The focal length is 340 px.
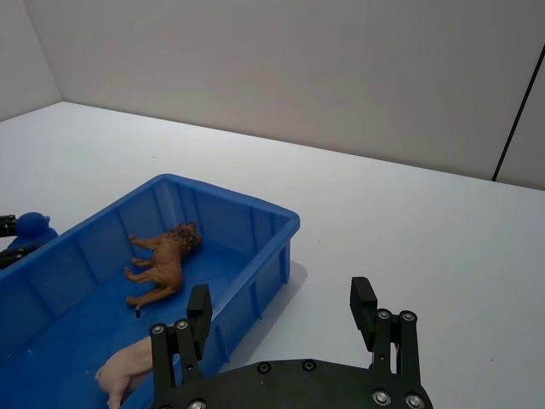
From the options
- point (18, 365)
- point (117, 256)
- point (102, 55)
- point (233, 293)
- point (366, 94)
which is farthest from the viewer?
point (102, 55)

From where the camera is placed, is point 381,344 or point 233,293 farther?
point 233,293

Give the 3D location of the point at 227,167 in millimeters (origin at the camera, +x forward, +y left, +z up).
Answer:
(527, 68, 59)

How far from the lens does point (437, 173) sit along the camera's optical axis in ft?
1.571

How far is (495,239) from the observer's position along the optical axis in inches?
14.48

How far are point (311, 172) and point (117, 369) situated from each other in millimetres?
358

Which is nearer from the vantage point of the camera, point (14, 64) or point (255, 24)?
point (255, 24)

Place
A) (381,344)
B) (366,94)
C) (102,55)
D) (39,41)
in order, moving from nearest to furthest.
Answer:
(381,344)
(366,94)
(102,55)
(39,41)

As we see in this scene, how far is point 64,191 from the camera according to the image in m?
0.496

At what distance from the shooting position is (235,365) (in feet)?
0.872

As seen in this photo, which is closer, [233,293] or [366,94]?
[233,293]

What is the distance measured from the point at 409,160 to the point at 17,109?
837 millimetres

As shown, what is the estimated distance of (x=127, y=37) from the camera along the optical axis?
2.076 feet

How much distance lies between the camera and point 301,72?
520 millimetres

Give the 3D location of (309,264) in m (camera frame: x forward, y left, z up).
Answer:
(0.352, -0.040, -0.063)

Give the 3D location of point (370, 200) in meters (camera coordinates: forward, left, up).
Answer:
(0.439, -0.129, 0.005)

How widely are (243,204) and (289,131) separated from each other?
296 millimetres

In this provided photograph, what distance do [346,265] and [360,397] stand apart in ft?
0.827

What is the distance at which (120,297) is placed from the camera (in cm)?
32.2

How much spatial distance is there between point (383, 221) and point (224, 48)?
1.259 ft

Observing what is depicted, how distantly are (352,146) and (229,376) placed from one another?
48.6cm

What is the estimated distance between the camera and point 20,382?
0.260 m

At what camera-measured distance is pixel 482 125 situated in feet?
1.438
